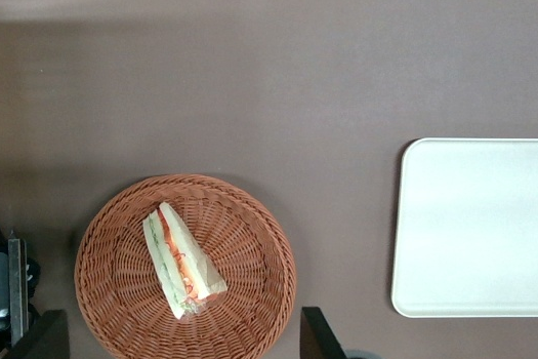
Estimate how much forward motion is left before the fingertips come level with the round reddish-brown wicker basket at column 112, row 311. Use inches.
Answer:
14.6
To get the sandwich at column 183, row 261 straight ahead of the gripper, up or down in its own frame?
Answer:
down
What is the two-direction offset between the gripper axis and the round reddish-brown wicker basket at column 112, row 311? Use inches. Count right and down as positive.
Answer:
[-6.4, 7.7]
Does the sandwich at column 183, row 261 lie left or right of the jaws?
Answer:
left
